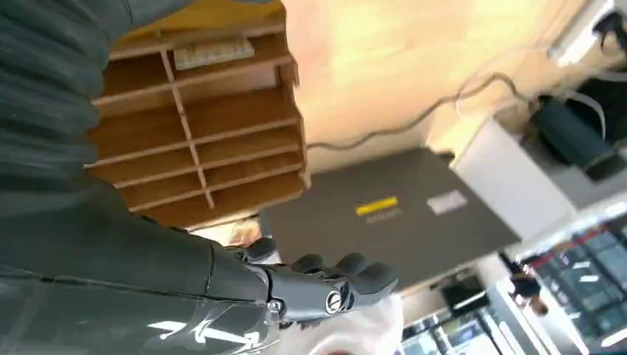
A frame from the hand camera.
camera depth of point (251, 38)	0.284 m
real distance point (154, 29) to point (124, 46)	0.025 m
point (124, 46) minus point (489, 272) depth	-2.557 m
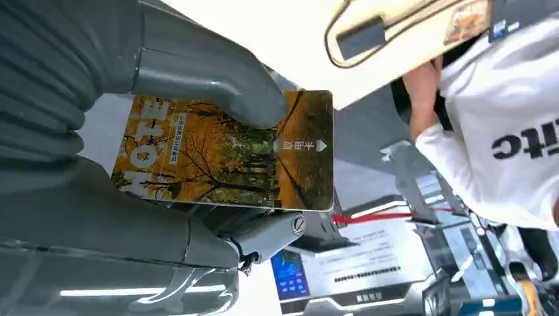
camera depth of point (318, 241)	1.278 m
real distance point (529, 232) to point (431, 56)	1.514 m
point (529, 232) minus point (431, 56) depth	0.940 m
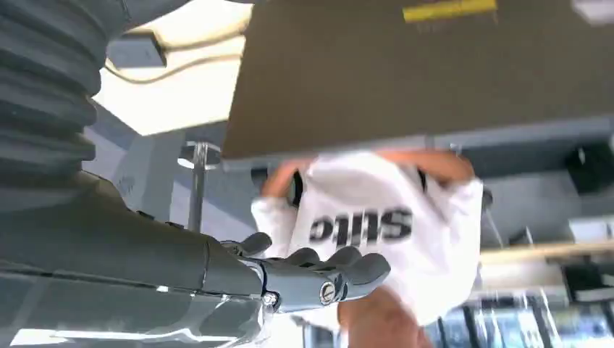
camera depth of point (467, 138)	0.179 m
